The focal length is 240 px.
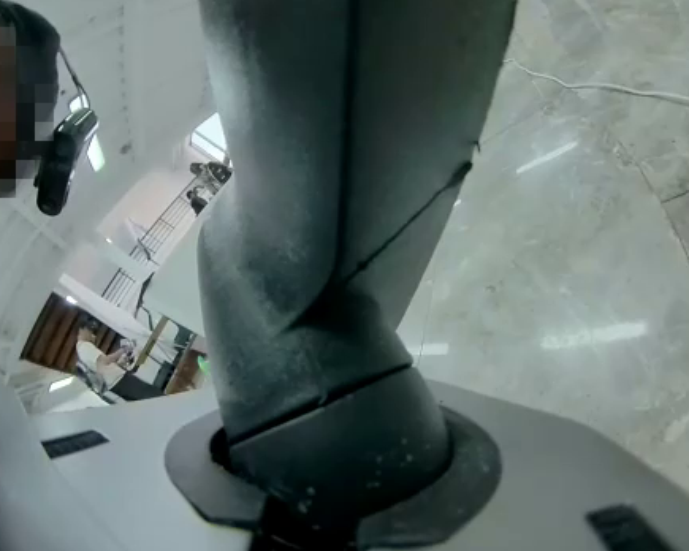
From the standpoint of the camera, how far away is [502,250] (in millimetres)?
378

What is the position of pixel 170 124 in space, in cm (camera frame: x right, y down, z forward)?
(-318.1, -270.3, 327.1)

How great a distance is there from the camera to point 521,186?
399 mm

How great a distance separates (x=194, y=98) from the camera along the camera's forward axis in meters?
3.353

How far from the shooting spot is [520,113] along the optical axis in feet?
1.572

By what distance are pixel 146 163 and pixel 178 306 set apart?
13.765ft

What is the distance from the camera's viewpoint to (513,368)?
27.6cm

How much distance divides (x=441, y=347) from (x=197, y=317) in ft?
2.743

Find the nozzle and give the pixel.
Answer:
[331, 81]

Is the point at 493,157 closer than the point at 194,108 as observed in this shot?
Yes

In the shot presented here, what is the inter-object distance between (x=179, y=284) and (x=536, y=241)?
102.9 cm

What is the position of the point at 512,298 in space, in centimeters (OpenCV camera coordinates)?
(25.5, 3.9, 32.6)

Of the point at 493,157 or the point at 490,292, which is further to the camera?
the point at 493,157

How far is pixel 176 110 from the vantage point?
10.314 ft

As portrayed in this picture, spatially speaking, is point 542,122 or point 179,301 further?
point 179,301

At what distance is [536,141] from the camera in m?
0.404

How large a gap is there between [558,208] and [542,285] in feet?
0.472

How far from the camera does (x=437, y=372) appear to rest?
37.1cm
